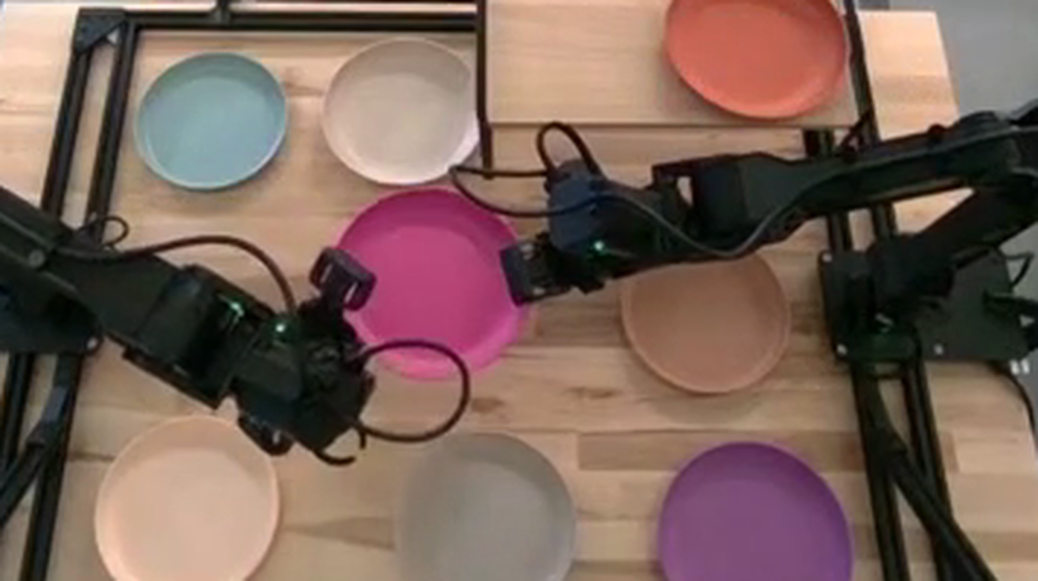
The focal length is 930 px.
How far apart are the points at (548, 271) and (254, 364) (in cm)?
27.8
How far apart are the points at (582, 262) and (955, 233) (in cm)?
32.9
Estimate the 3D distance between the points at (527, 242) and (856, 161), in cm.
27.1
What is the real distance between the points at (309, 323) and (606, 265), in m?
0.260
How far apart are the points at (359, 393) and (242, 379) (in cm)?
10.7
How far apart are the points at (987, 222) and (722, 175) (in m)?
0.246
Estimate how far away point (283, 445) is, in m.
0.787
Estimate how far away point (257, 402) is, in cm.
65.3
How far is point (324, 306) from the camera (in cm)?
77.6
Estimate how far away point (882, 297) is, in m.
0.913
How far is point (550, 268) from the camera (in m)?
0.813
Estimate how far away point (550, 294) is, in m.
0.810
